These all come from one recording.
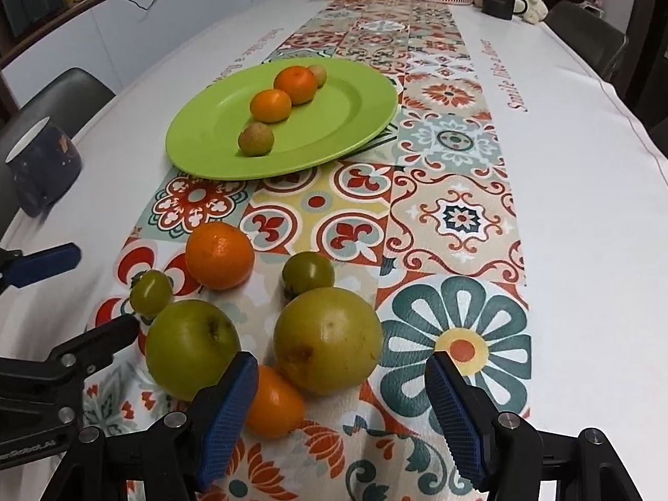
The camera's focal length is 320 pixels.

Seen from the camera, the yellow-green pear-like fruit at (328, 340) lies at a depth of twelve centimetres.
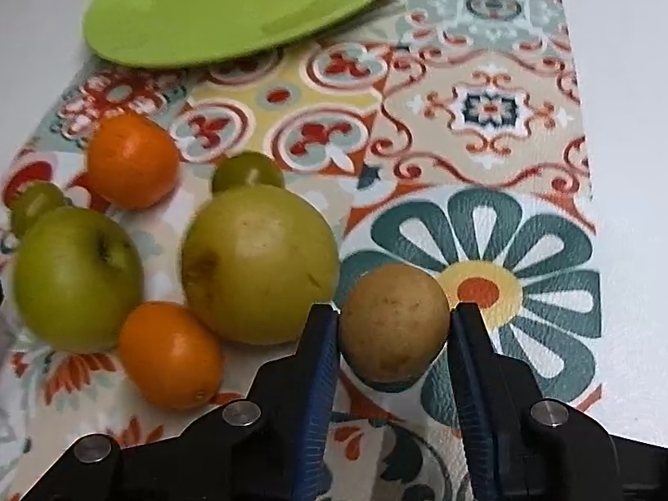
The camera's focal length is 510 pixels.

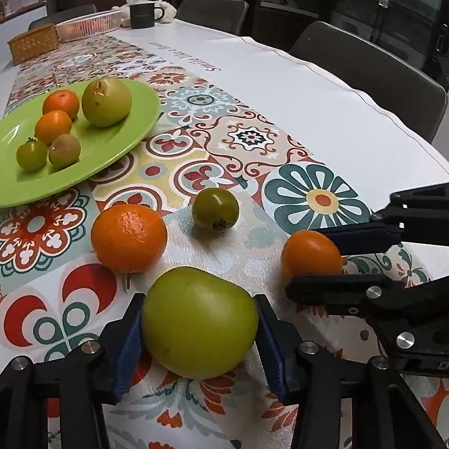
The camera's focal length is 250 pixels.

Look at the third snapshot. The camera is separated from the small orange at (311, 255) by twelve centimetres.
